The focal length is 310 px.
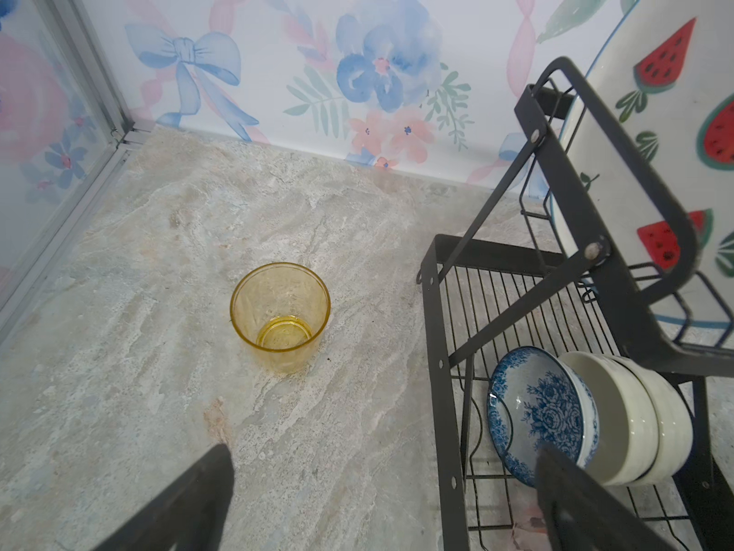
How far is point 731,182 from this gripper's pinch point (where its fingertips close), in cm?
20.2

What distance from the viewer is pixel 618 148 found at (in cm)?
14.5

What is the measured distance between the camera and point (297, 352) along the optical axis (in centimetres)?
25.8

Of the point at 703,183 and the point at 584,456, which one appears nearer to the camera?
the point at 703,183

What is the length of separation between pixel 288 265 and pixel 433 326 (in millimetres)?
164

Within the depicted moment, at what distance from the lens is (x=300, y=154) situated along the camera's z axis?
1.709 feet

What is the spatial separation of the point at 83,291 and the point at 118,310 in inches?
1.70

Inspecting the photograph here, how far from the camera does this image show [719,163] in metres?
0.15

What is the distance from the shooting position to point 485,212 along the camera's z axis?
0.26 m

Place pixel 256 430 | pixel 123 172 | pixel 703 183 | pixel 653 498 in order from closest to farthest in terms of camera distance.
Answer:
1. pixel 703 183
2. pixel 256 430
3. pixel 653 498
4. pixel 123 172

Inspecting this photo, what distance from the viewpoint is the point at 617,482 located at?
0.824 ft

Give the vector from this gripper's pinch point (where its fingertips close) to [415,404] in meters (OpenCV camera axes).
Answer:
(0.049, 0.081, 0.243)

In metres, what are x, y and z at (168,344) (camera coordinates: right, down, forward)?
(-0.203, 0.066, 0.328)

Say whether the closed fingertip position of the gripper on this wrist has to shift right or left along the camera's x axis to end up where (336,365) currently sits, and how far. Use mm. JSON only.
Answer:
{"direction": "left", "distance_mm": 37}

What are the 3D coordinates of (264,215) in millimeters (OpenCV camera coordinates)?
(-141, -78, 440)

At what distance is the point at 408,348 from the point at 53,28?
0.56 m

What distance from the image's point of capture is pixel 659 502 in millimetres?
309

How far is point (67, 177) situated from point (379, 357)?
0.49 meters

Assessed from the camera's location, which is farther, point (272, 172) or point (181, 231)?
point (272, 172)

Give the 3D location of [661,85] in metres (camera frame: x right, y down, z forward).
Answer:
(0.180, -0.108, 0.180)

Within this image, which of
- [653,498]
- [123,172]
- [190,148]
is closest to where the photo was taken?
[653,498]

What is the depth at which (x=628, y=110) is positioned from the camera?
0.20m

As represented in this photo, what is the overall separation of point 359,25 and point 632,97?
0.35 metres

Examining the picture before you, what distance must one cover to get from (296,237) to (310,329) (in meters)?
0.13

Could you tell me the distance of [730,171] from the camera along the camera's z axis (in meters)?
0.14

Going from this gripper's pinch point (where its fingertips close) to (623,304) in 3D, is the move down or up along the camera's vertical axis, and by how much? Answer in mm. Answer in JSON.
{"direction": "up", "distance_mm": 41}

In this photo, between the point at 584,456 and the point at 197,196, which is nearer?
the point at 584,456
